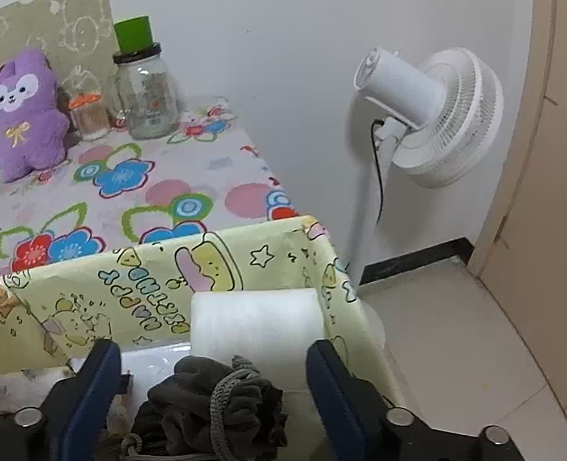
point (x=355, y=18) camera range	24.9 inches.
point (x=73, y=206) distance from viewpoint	15.1 inches.
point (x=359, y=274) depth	36.0 inches.
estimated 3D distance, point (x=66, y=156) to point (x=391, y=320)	41.0 inches.
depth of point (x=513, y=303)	42.4 inches.
